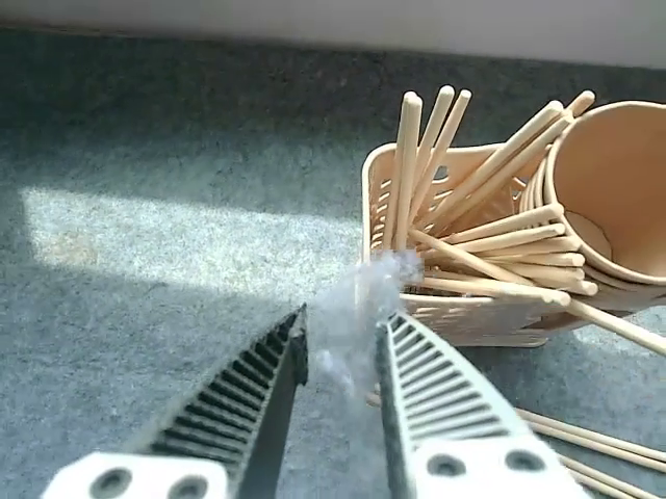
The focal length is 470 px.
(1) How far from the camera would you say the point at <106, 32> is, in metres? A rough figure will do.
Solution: Depth: 0.45 metres.
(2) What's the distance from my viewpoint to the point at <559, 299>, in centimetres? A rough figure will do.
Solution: It's about 20 centimetres away.
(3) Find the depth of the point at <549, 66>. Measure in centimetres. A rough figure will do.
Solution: About 42 centimetres.
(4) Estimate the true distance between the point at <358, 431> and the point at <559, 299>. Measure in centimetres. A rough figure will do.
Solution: Somewhere around 18 centimetres.
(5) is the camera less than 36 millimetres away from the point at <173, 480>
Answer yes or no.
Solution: no
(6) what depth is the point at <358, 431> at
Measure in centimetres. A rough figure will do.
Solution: It's about 33 centimetres away.
